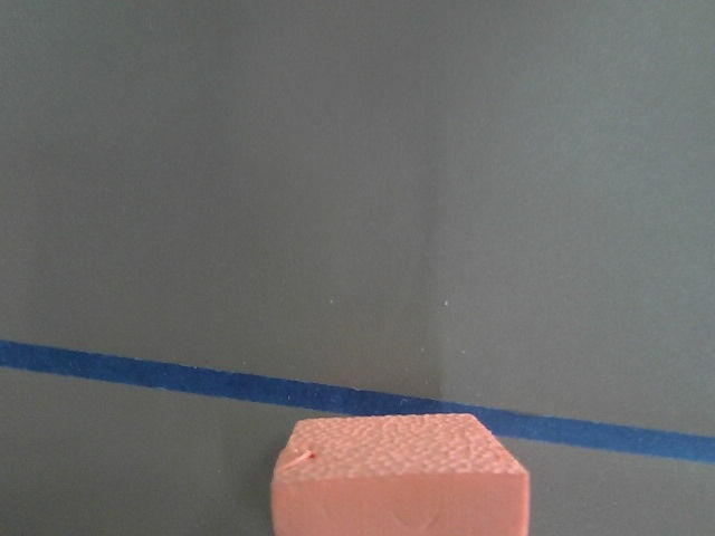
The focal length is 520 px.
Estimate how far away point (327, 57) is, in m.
0.202
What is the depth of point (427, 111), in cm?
20.1
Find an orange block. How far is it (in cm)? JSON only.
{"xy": [396, 475], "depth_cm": 12.3}
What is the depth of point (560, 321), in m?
0.194
